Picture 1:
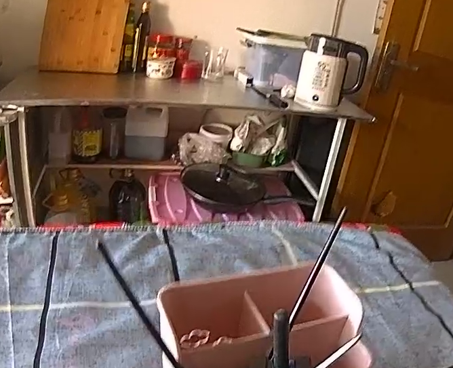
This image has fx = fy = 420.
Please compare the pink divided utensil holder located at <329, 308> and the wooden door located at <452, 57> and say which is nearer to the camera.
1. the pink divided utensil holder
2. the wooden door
1
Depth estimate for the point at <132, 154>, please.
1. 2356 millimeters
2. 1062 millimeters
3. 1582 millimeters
3
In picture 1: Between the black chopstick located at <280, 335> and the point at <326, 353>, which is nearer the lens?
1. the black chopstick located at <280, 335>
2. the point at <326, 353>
1
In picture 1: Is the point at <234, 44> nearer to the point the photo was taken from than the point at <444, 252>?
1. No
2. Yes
2
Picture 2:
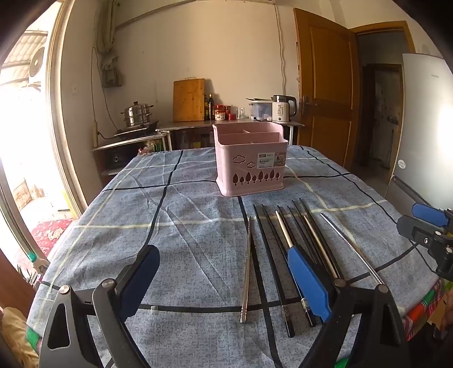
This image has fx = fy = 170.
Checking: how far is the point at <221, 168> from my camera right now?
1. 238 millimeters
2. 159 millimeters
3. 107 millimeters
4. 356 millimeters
4
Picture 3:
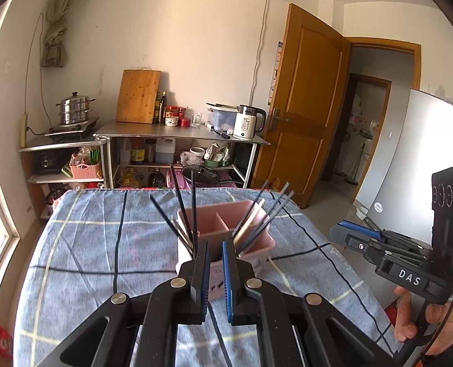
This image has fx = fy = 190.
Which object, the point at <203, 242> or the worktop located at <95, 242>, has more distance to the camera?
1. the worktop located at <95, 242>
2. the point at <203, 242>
1
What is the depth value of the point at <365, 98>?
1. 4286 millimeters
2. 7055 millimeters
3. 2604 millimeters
3
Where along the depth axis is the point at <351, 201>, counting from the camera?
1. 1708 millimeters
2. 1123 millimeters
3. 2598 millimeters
3
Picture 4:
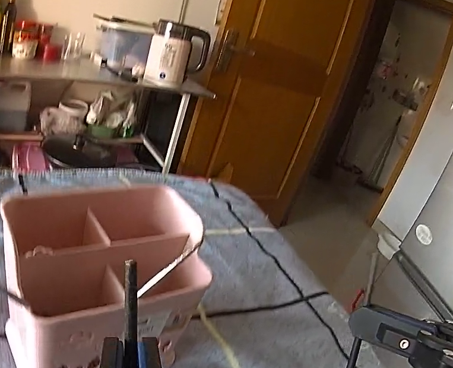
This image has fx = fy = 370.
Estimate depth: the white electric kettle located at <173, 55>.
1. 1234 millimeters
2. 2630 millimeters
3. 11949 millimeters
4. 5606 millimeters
1
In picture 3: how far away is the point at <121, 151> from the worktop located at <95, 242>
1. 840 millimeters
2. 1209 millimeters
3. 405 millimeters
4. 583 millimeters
2
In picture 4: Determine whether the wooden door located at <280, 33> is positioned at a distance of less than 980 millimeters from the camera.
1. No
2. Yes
1
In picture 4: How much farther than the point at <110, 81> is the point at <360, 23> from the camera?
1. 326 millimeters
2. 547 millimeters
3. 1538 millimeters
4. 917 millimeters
2
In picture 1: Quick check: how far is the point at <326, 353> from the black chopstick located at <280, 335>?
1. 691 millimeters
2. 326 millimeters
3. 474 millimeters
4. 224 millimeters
4
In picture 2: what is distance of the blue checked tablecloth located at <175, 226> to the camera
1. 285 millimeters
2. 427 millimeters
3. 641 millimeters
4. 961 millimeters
1
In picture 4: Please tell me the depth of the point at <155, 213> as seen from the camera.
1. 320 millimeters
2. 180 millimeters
1
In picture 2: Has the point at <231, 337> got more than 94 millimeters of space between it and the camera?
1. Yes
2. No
1
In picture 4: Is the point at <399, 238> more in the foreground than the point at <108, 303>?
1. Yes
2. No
2
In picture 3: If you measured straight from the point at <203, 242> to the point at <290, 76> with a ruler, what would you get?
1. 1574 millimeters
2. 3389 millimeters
1
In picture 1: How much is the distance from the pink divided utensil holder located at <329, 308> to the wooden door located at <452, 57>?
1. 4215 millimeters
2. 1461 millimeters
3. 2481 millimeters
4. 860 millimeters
2
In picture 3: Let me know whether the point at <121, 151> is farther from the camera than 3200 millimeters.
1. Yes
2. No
2
